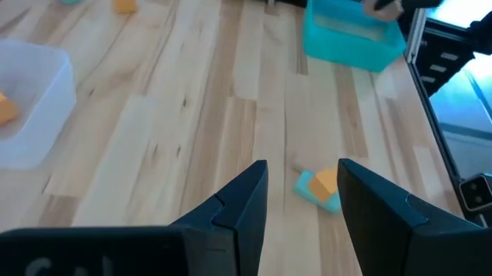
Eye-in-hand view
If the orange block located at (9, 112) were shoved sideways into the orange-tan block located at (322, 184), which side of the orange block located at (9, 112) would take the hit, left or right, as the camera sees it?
right
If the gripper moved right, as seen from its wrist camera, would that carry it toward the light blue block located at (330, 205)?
yes
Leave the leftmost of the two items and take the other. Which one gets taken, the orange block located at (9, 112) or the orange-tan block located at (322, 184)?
the orange-tan block
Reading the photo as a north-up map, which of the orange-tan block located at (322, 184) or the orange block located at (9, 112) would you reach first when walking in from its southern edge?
the orange-tan block
